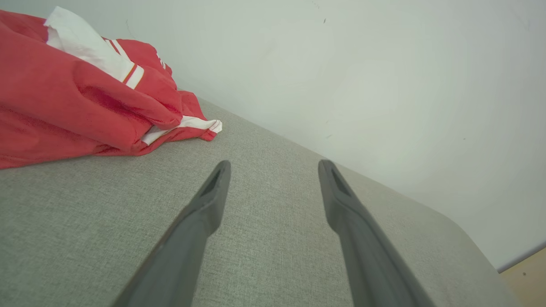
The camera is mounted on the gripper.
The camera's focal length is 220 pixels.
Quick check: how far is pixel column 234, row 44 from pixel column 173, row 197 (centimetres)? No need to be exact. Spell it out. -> Forty-one centimetres
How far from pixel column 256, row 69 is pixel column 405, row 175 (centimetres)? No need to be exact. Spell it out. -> Fifty-eight centimetres
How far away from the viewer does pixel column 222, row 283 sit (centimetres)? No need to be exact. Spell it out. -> Eighteen centimetres
